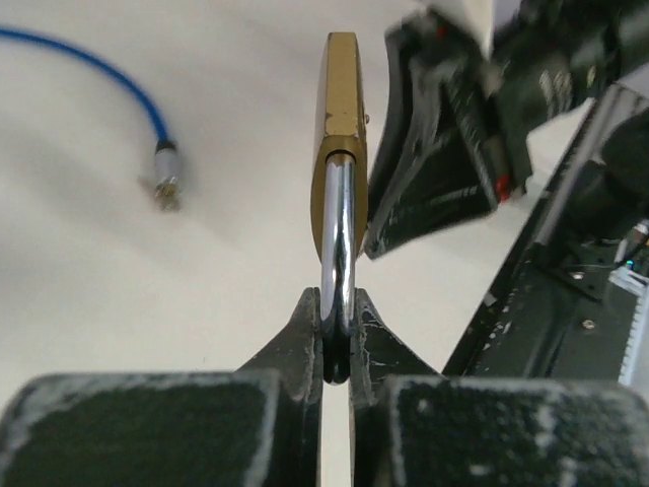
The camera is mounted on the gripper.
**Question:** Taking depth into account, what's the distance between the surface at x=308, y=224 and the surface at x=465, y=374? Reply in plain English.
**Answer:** Roughly 7.8 inches.

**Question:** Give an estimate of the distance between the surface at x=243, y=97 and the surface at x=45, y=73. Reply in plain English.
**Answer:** Around 8.4 inches, point to point.

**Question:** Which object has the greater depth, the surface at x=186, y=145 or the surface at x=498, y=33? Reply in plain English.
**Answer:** The surface at x=186, y=145 is deeper.

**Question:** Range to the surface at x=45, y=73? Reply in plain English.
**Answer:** Approximately 19.3 inches.

